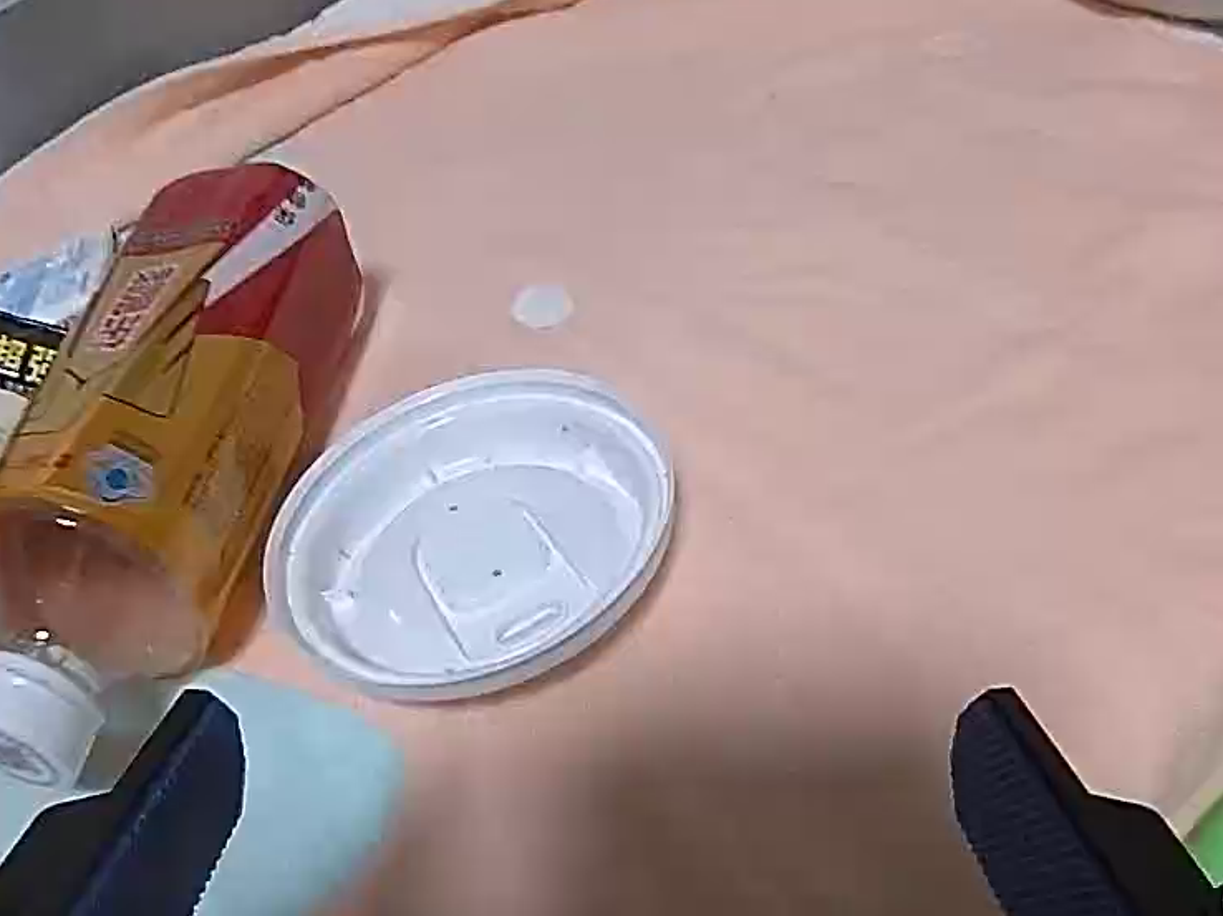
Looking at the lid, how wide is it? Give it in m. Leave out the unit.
0.096
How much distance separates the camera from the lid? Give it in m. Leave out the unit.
0.235
